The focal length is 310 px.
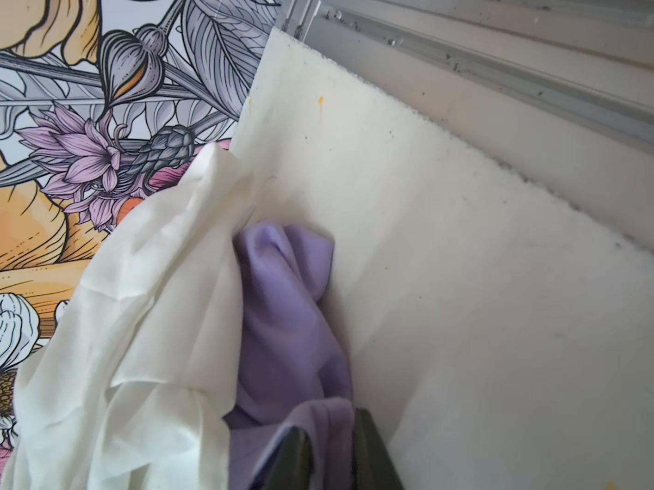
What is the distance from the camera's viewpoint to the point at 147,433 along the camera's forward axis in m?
0.098

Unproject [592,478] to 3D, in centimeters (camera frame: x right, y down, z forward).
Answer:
(6.5, 5.3, 7.4)

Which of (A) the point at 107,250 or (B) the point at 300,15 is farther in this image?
(B) the point at 300,15

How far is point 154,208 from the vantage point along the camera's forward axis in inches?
6.58

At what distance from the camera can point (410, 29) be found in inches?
6.50

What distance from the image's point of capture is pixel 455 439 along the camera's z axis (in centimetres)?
10.1

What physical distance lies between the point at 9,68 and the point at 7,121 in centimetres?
3.9

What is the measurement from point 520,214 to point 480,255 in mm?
17

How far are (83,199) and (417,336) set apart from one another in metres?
0.343

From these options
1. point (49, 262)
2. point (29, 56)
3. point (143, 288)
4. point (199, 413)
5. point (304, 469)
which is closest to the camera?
point (304, 469)

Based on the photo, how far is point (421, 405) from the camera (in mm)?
111

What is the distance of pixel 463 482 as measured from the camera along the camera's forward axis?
3.82 inches

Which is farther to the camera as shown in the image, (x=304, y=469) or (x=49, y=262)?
(x=49, y=262)

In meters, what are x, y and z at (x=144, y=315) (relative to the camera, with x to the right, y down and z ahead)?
(-0.074, 0.027, 0.127)

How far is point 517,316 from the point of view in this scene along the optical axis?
0.301ft

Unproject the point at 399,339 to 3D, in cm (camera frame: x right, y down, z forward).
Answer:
(2.9, 3.5, 12.2)

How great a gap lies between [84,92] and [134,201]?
0.103m

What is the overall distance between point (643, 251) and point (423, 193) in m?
0.065

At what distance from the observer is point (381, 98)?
148 mm

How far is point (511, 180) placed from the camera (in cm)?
9.8

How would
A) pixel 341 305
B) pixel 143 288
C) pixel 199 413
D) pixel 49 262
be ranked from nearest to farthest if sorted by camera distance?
pixel 199 413 → pixel 143 288 → pixel 341 305 → pixel 49 262

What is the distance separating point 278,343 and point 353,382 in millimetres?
37
